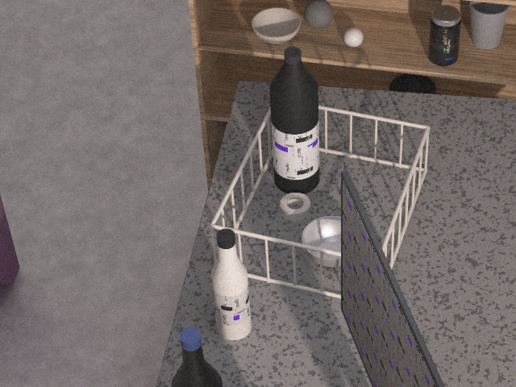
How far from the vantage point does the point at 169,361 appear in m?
2.135

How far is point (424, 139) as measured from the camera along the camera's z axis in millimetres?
2325

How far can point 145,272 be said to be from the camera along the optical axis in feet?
10.488

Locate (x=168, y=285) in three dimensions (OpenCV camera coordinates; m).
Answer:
(-0.226, 0.230, 3.162)

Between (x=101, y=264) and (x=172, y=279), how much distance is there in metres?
0.193

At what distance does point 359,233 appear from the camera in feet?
5.877

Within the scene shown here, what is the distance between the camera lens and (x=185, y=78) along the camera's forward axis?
3739 mm

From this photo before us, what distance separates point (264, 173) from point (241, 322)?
404 mm

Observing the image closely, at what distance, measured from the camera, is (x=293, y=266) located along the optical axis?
2197mm

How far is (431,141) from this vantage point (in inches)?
98.21

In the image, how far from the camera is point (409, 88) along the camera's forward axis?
9.783ft

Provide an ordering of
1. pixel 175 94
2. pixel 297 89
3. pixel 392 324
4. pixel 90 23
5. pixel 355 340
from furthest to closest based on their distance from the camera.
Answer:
pixel 90 23 → pixel 175 94 → pixel 297 89 → pixel 355 340 → pixel 392 324

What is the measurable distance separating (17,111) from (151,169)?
48.8 centimetres

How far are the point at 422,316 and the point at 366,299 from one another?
364 mm

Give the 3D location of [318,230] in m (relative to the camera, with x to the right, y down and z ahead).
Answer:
(0.110, 0.069, 2.303)

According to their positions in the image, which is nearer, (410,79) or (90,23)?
(410,79)

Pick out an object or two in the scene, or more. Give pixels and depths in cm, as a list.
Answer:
- bottle (295, 126): 228.2 cm

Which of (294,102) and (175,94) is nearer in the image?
(294,102)
